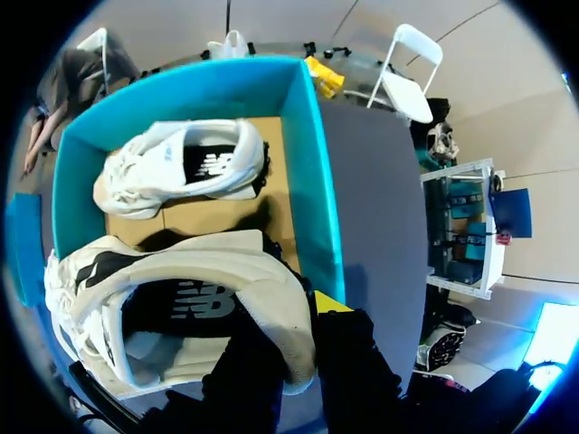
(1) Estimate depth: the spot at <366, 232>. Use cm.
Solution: Close to 34.1cm.
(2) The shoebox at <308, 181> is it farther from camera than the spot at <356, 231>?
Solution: nope
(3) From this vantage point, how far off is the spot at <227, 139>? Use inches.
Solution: About 8.6in from the camera.
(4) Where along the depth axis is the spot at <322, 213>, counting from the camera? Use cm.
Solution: About 18.3cm from the camera.
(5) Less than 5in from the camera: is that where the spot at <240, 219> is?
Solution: nope
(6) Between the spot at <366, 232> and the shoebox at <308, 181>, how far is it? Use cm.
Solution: roughly 18.6cm
